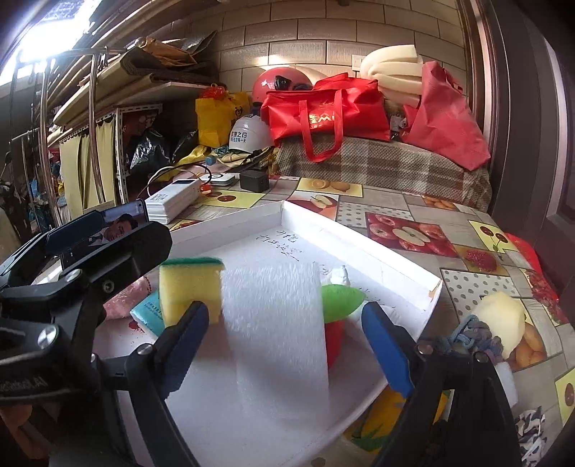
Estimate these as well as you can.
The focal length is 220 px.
[request] Has the white foam sheet @ (277, 324) got more than 6.5 cm of space between it and the camera?
[reply] Yes
[request] Between the spot at (281, 393) and the white foam sheet @ (277, 324), how far is it?
[reply] 4.1 cm
[request] Depth order question: does the spot at (281, 393) come after the spot at (231, 208) going away from the camera?
[reply] No
[request] Work out how far the spot at (444, 302) is from the camera's viewpoint.
[reply] 20.4 cm
[request] From the camera, how far is the spot at (181, 309)?
[reply] 11.3 cm
[request] I want to know how far the spot at (425, 259) is from the camera.
[reply] 27.4 cm
